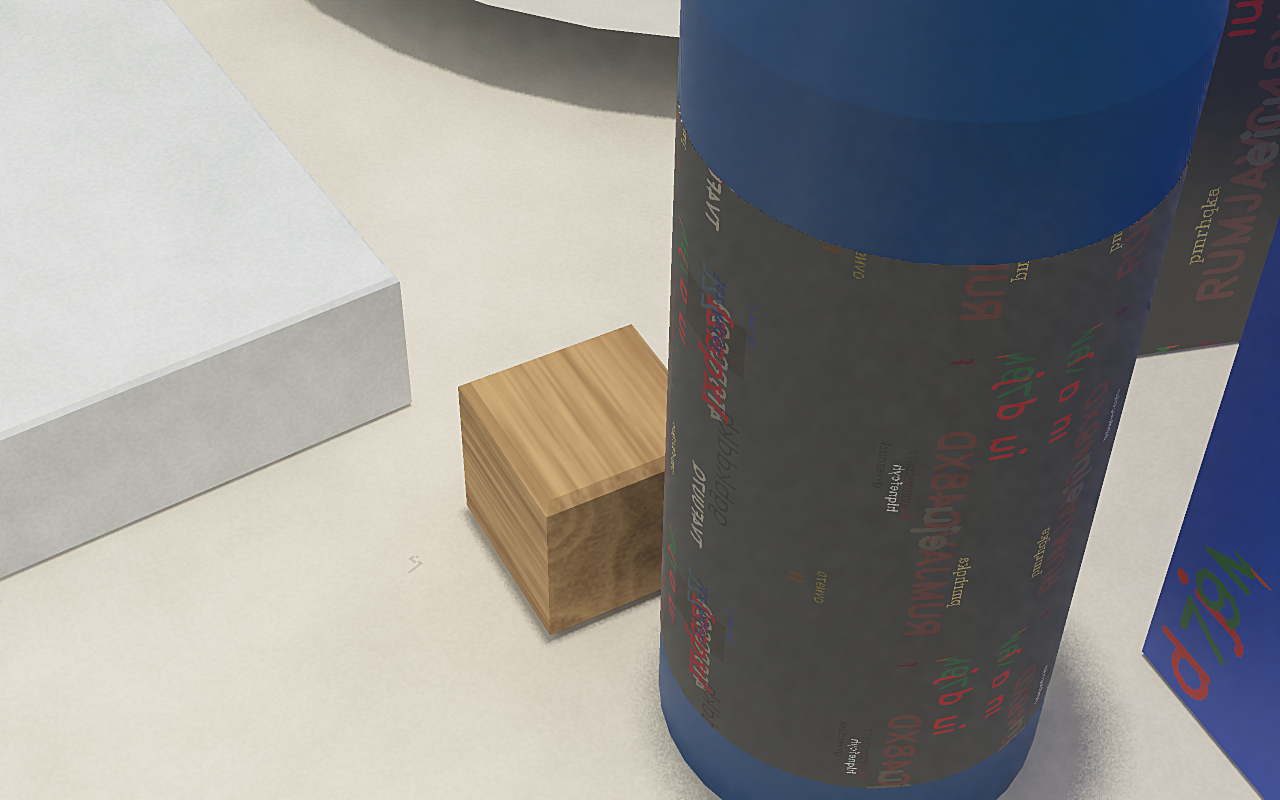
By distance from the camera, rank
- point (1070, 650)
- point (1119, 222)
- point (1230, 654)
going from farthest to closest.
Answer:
point (1070, 650) > point (1230, 654) > point (1119, 222)

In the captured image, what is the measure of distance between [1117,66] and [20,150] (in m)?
0.213

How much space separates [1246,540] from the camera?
263mm

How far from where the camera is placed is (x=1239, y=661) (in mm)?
273

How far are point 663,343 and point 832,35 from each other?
0.163 metres

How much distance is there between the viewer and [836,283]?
0.660 ft

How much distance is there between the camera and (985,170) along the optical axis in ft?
0.615

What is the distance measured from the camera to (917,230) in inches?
7.60

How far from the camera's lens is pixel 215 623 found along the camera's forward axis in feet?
0.981

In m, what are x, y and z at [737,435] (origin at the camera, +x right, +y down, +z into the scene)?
(0.011, 0.004, 0.226)

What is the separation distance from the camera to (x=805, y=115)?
0.189 meters

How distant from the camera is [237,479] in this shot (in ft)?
1.050

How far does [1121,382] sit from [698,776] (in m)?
0.092

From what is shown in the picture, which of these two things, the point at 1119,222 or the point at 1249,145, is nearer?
the point at 1119,222

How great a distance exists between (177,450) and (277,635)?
35 millimetres

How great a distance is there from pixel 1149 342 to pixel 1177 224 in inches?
1.06

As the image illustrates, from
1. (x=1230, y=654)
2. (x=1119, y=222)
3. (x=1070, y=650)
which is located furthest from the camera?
(x=1070, y=650)

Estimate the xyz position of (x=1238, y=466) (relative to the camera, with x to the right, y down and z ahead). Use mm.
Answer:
(80, 9, 259)

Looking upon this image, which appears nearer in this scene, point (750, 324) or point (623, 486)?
point (750, 324)

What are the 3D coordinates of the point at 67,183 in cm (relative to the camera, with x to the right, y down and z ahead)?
(-9.6, -3.6, 32.8)

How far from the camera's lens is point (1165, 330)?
1.113ft

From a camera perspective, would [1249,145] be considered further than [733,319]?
Yes

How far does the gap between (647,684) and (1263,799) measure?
9.0 centimetres
